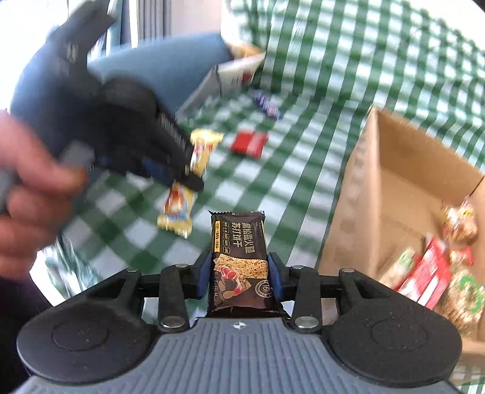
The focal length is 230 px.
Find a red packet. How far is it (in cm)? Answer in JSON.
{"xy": [248, 142], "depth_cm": 37.5}
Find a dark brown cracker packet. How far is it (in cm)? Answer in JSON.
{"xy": [241, 292], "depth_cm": 10.5}
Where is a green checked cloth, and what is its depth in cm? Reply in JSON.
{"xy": [337, 58], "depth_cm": 42.7}
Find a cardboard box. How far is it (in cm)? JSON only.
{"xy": [399, 175], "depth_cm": 34.3}
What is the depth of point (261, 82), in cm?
55.2
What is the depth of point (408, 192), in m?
0.32
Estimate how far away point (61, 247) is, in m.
0.20
